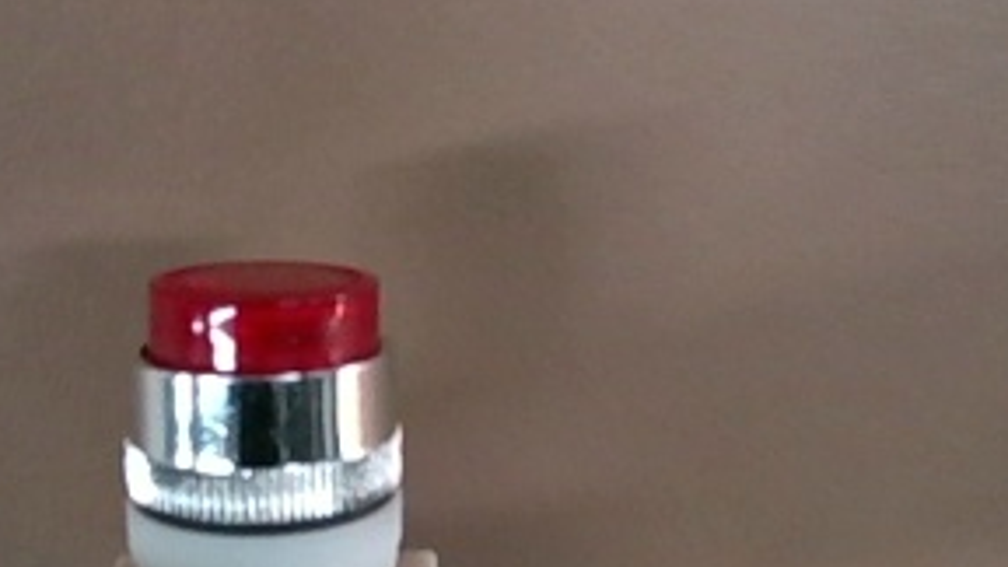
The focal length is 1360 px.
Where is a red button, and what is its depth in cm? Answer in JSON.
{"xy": [225, 316], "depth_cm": 13.8}
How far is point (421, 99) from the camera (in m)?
0.169
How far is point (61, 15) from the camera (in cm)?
16.4
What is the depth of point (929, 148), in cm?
17.2
